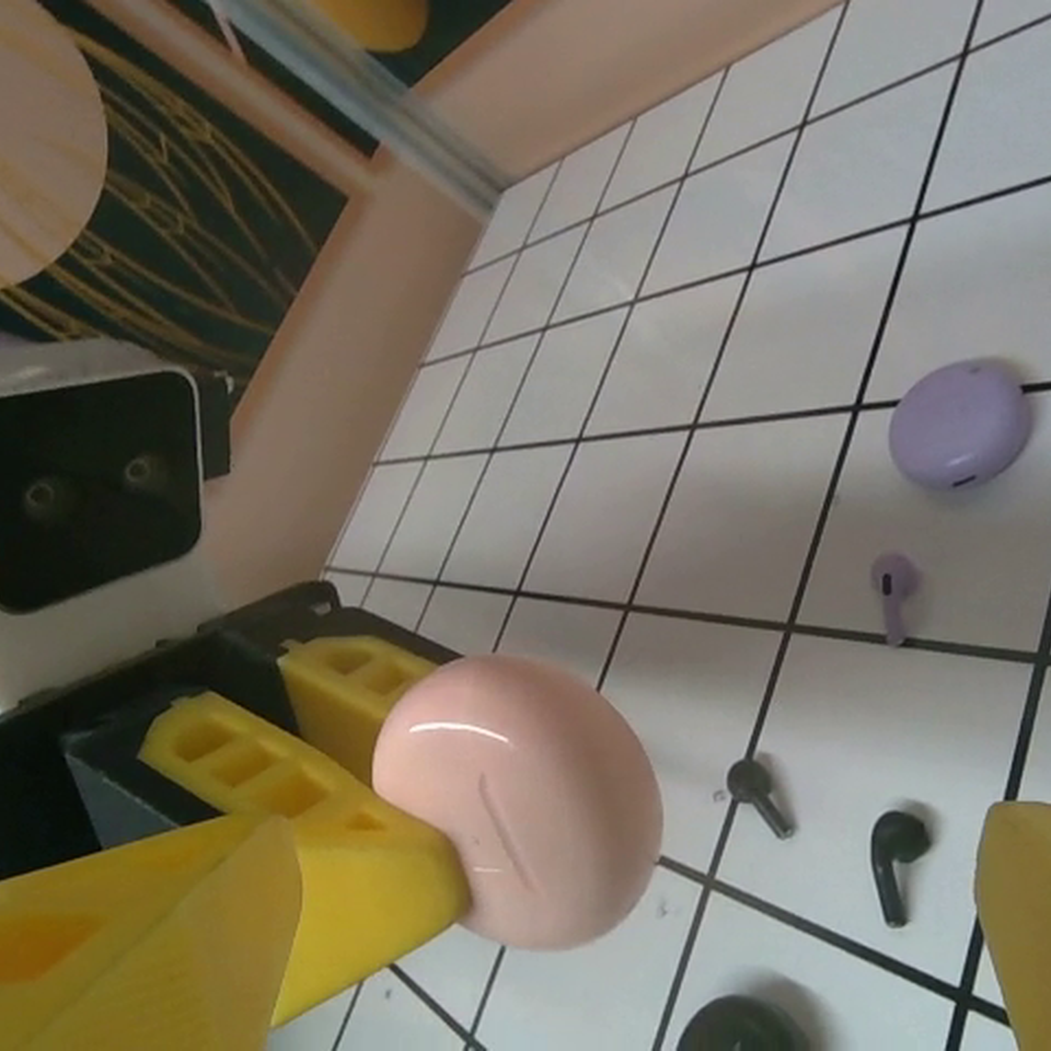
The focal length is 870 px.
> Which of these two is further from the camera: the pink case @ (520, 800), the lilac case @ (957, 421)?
The lilac case
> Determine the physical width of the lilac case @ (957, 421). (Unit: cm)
4.9 cm
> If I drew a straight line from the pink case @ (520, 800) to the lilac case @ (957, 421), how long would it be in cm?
23.3 cm
